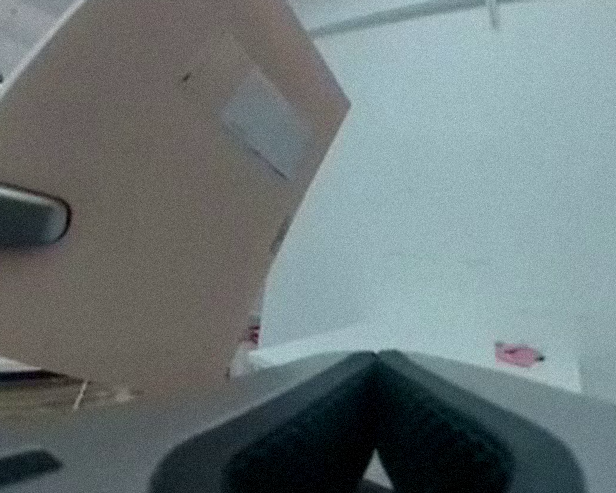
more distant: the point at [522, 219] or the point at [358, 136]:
the point at [358, 136]
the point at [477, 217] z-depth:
118cm
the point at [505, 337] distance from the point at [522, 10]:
127cm
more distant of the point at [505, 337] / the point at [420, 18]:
the point at [420, 18]
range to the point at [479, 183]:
118cm
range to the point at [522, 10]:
106cm
